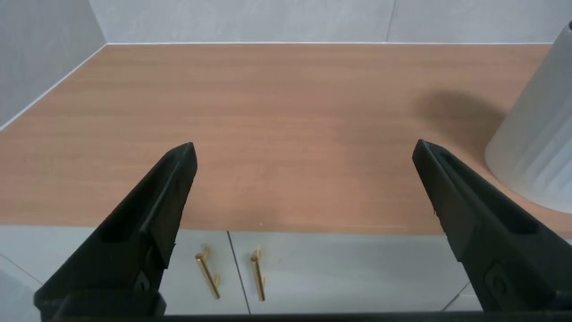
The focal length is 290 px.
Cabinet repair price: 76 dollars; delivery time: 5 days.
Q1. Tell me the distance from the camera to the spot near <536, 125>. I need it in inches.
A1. 14.3 inches.

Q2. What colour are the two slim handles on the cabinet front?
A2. Gold or brass

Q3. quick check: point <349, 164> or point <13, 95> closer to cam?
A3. Point <349, 164>.

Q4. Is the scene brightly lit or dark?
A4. The scene is brightly lit.

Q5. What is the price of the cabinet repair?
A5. The cabinet repair costs 76 dollars.

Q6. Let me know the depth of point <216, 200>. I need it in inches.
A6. 16.1 inches.

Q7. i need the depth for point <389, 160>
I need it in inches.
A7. 18.4 inches.

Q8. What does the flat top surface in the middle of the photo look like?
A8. It looks like a smooth, brown wooden countertop.

